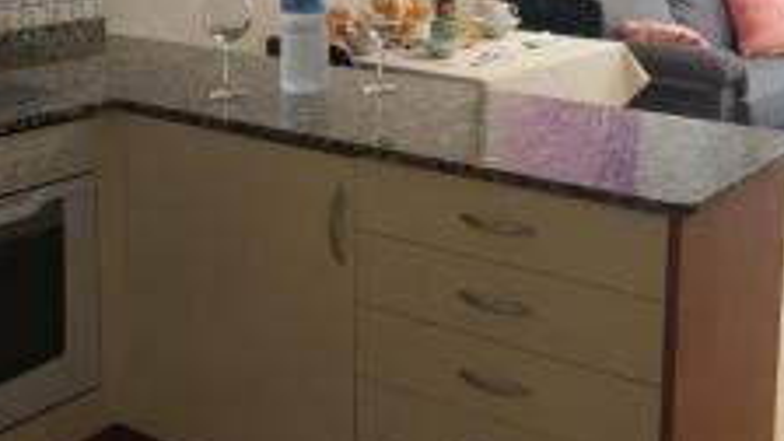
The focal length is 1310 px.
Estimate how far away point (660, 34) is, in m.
4.824
